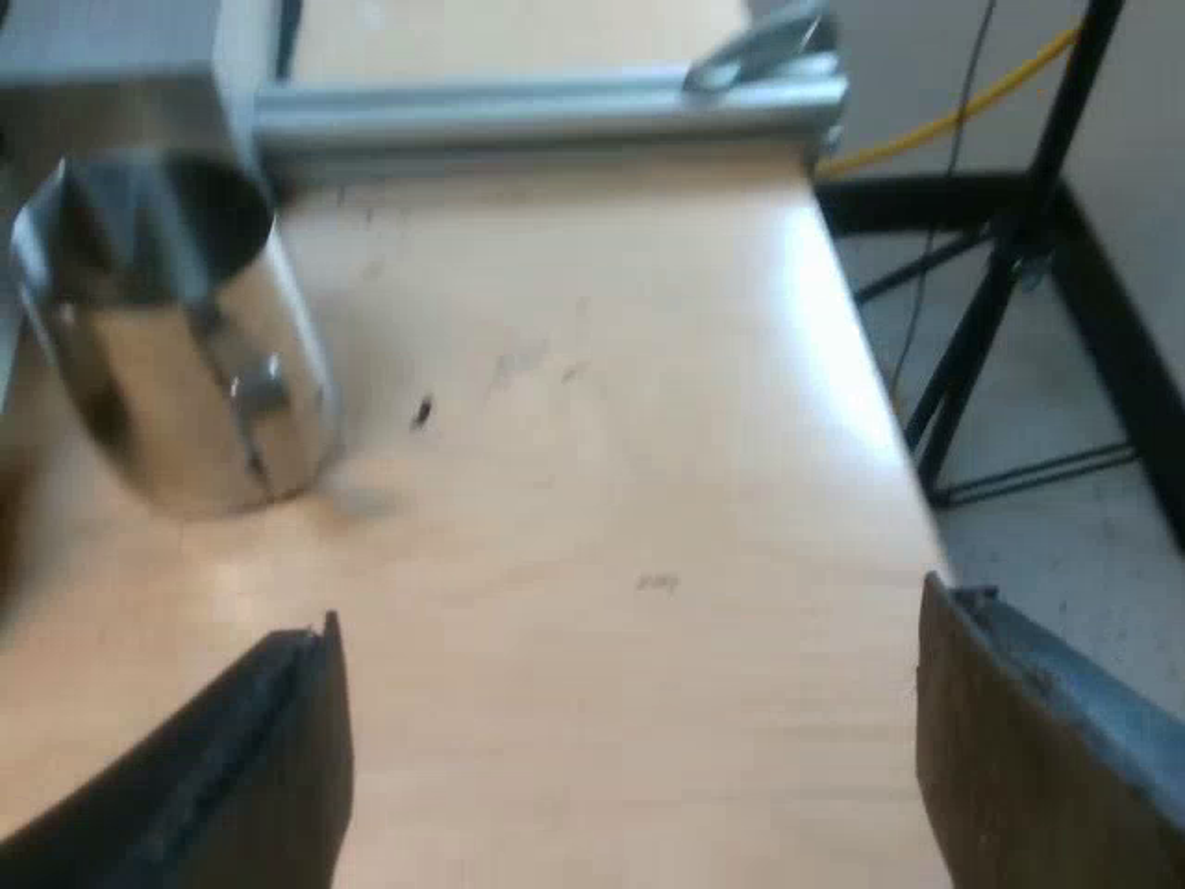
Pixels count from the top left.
[INFO] the worktop at (611, 426)–the metal holder at (176, 352) distance: 147 millimetres.
[INFO] the metal holder at (176, 352) measured width: 71 millimetres.
[INFO] the metal holder at (176, 352) length estimate: 112 millimetres.
[INFO] closer: the worktop at (611, 426) or the metal holder at (176, 352): The metal holder.
